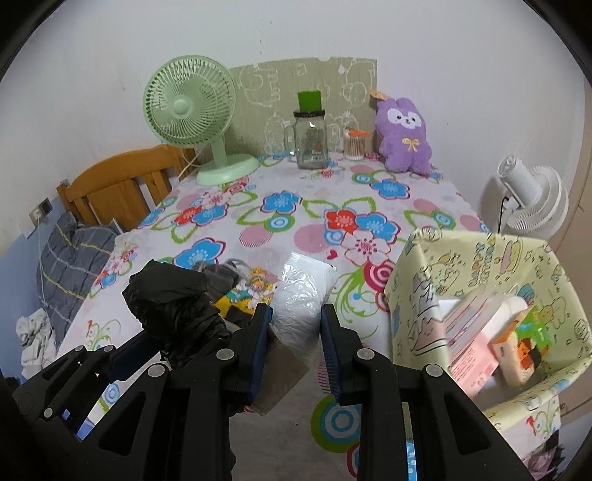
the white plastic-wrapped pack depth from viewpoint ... 12 centimeters
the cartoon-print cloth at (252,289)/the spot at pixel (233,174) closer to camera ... the cartoon-print cloth at (252,289)
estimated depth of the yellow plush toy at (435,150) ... not in the image
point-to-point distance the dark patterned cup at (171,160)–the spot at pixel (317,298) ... no dark patterned cup in view
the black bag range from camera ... 11 centimeters
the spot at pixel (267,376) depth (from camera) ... 11 centimeters
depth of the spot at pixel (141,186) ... 71 centimeters
